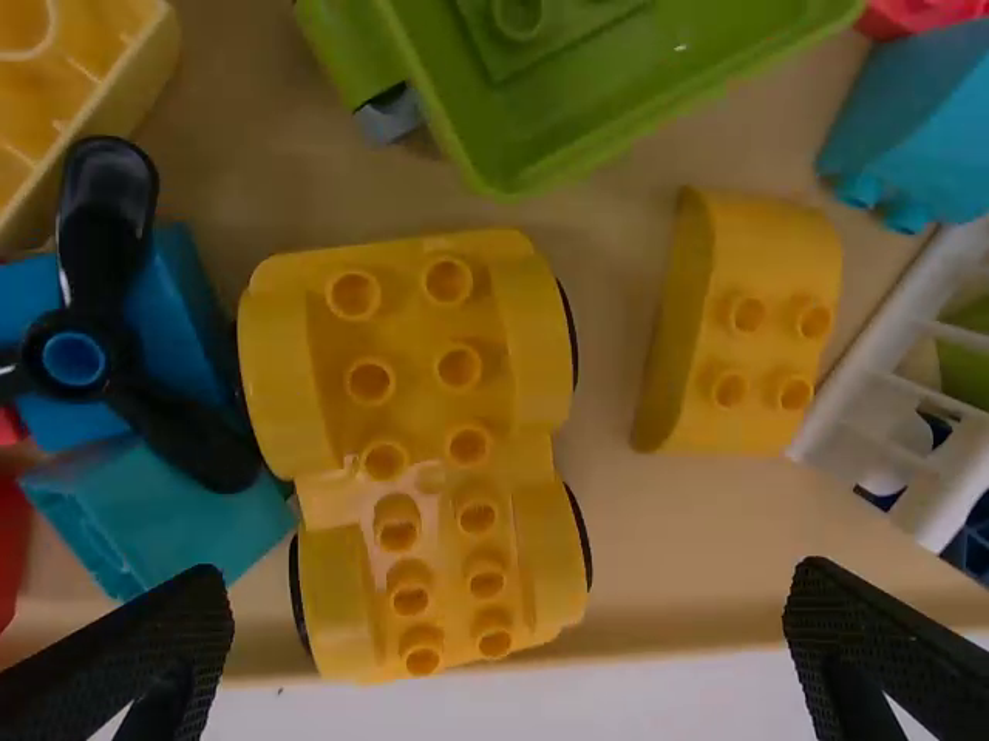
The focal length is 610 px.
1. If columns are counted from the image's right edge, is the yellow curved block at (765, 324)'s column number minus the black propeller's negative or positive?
Negative
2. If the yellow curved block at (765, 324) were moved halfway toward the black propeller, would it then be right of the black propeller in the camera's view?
Yes
